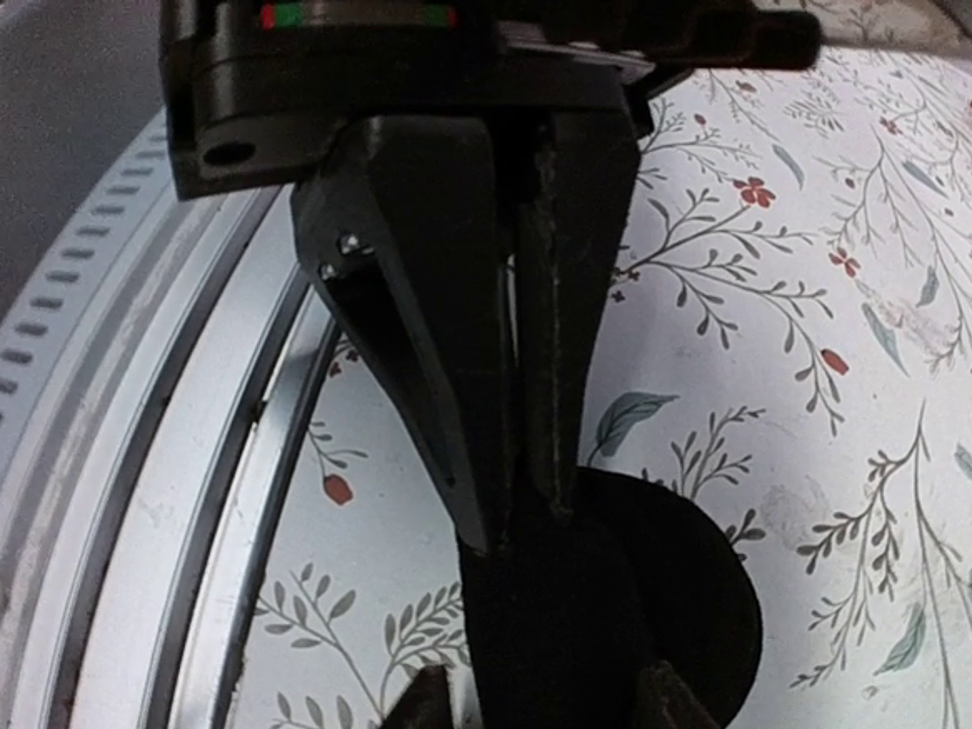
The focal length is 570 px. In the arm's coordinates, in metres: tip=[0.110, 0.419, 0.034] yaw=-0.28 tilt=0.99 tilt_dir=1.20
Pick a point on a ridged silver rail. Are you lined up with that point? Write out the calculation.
Ridged silver rail: at (117, 417)
Where the gripper would land if it went straight down: (536, 689)
Error right in the picture ~ -0.115 m
Error up in the picture ~ 0.061 m
Picture right, in the arm's axes = (cos(yaw), sin(yaw)) = (cos(-0.28), sin(-0.28)) = (0.961, -0.276)
Picture up, in the arm's axes = (-sin(yaw), cos(yaw)) = (0.276, 0.961)
Move = error right * picture right + error up * picture up = -0.115 * (0.961, -0.276) + 0.061 * (0.276, 0.961) = (-0.094, 0.090) m
Target = tip + move = (0.110, 0.419) + (-0.094, 0.090) = (0.016, 0.509) m
Length of the move = sqrt((-0.094)**2 + 0.090**2) = 0.130 m
Lined up (within 0.02 m)? 0.130 >= 0.02, so no
